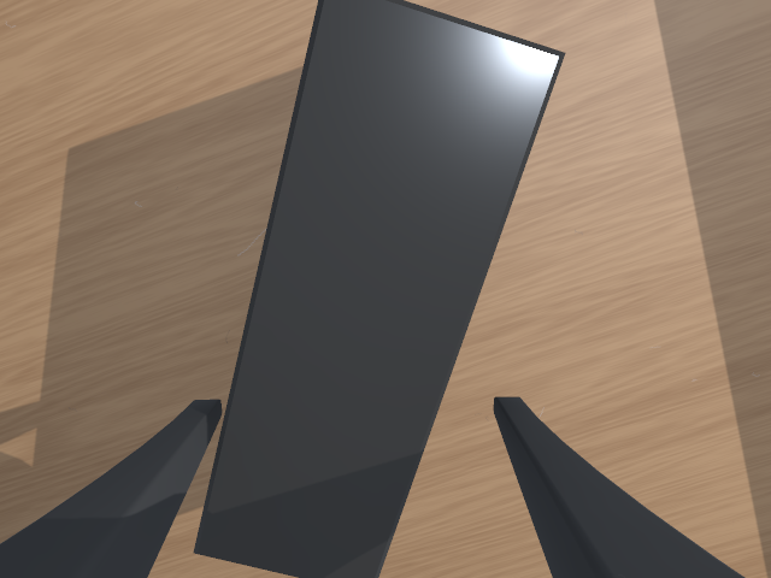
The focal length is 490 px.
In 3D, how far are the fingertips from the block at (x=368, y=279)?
That's about 4.0cm.

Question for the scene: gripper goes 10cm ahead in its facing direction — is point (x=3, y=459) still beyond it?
no

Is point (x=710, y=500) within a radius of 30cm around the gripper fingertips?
yes

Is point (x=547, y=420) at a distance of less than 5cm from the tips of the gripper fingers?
no

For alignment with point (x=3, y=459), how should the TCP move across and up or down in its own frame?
The offset is 13.6cm to the left and 5.2cm down.

